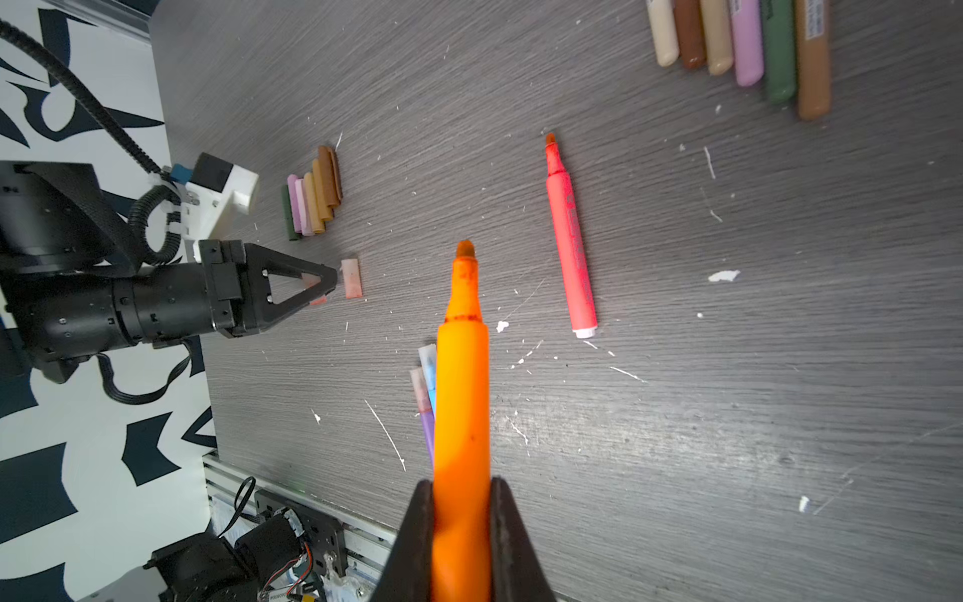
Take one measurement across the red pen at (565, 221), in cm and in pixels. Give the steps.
Physical size ≈ 12.5 cm
Edge pixels: (550, 134), (587, 338)
Apparent size = √((587 − 550)² + (338 − 134)²) = 207 px
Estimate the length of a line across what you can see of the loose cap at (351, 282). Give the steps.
Physical size ≈ 3.9 cm
Edge pixels: (348, 258), (354, 298)
Apparent size = √((354 − 348)² + (298 − 258)²) = 40 px
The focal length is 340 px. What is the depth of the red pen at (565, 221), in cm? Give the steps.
Distance = focal length × physical size / apparent size = 340 × 12.5 / 207 = 20.5 cm
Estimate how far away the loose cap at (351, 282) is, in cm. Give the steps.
Distance = focal length × physical size / apparent size = 340 × 3.9 / 40 = 33.1 cm
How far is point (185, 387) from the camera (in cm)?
63.3
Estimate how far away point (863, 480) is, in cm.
15.9
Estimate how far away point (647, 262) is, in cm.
20.1
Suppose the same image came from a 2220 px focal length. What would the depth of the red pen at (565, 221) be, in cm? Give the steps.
Distance = focal length × physical size / apparent size = 2220 × 12.5 / 207 = 134.1 cm
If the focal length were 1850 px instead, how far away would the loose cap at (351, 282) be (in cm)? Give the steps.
Distance = focal length × physical size / apparent size = 1850 × 3.9 / 40 = 180.4 cm
